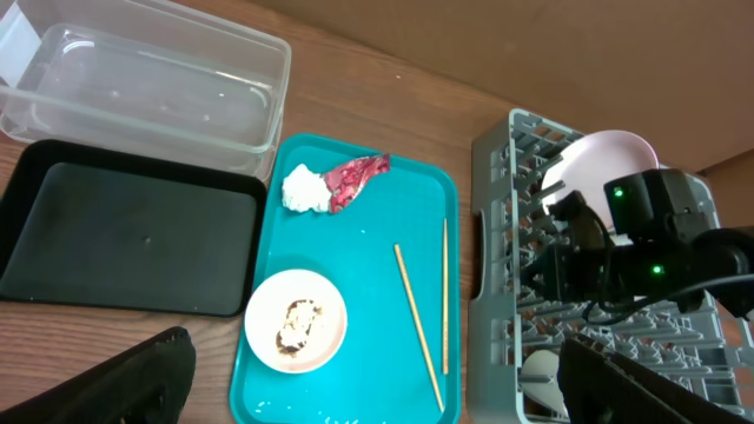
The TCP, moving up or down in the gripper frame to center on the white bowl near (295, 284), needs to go 0.22 m down.
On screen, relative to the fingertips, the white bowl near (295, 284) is higher.
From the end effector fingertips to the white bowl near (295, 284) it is 0.41 m.
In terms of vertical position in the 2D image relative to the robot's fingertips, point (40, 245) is further up.
